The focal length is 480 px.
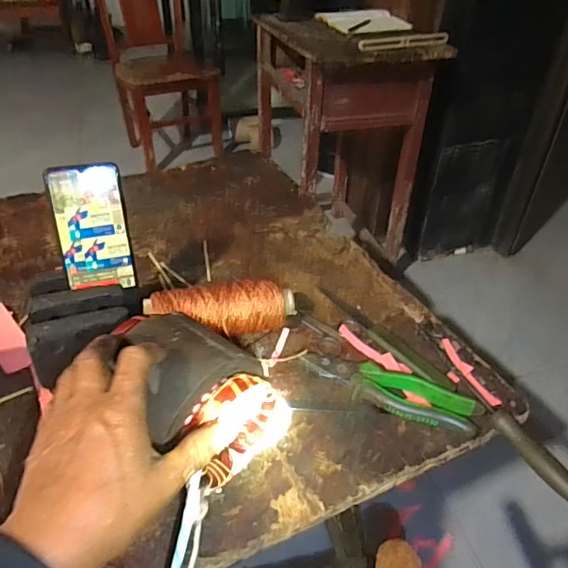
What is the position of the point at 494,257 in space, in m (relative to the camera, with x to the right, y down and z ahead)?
(0.768, -0.095, 1.786)

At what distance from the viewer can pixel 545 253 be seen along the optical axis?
1927 millimetres

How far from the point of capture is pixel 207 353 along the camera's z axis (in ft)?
1.33

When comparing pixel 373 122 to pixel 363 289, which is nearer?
pixel 363 289

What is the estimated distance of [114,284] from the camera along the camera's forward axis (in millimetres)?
562

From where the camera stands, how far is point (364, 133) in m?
1.70

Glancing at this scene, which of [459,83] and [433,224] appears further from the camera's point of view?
[433,224]

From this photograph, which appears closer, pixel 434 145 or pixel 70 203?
pixel 70 203

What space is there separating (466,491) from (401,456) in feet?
2.28

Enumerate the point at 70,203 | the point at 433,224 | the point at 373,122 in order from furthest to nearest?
the point at 433,224
the point at 373,122
the point at 70,203

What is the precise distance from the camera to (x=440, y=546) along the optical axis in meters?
0.98

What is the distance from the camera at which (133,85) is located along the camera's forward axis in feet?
6.82

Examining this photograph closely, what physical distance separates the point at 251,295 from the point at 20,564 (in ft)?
1.16

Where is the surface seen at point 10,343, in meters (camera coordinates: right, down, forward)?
(-0.329, 0.071, 0.578)

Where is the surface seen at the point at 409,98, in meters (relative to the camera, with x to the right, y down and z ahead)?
(0.332, -0.493, 1.295)

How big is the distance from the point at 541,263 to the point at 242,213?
1.52m

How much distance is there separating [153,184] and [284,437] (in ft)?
1.90

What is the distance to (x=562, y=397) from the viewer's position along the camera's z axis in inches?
49.07

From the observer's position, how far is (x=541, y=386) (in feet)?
4.28

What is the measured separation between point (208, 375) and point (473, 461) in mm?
891

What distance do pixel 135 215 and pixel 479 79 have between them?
3.745 feet

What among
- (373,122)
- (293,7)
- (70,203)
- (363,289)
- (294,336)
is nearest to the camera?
(70,203)

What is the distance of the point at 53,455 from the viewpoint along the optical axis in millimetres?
302
